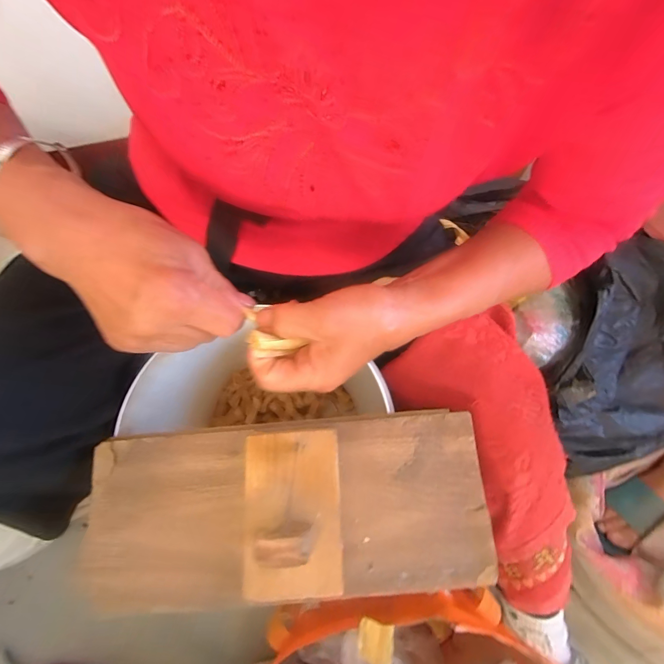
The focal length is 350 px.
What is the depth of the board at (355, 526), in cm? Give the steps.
Endpoints: (82, 540), (486, 504)
Real span ≈ 39.4 cm
Apparent span = √((486 - 82)² + (540 - 504)²) = 406 px
Distance from the camera = focal length · real span / apparent span = 350 · 39.4 / 406 = 34.0 cm
